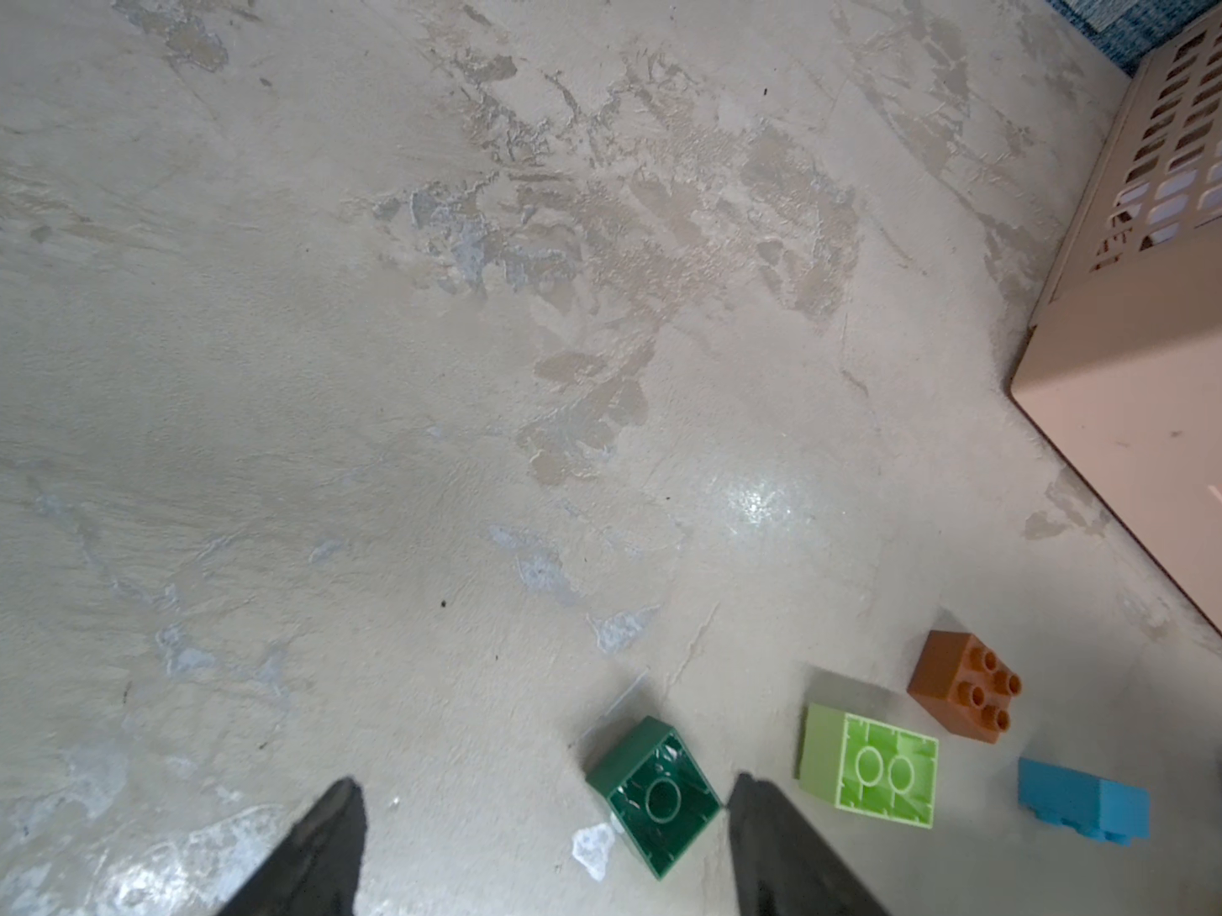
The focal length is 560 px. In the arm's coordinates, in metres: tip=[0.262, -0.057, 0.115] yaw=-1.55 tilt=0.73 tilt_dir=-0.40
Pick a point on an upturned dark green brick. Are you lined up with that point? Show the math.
Upturned dark green brick: pixel (655, 799)
Spot straight below the gripper: (459, 711)
Error right in the picture: about 0.063 m
Error up in the picture: about -0.027 m
Picture right, in the arm's axes = (cos(yaw), sin(yaw)) = (cos(-1.55), sin(-1.55)) = (0.021, -1.000)
Picture up, in the arm's axes = (-sin(yaw), cos(yaw)) = (1.000, 0.021)
Move = error right * picture right + error up * picture up = 0.063 * (0.021, -1.000) + (-0.027) * (1.000, 0.021) = (-0.026, -0.064) m
New position = tip + move = (0.262, -0.057) + (-0.026, -0.064) = (0.236, -0.121) m
Distance to move = sqrt((-0.026)^2 + (-0.064)^2) = 0.069 m
Lined up (within 0.02 m)? 0.069 >= 0.02, so no
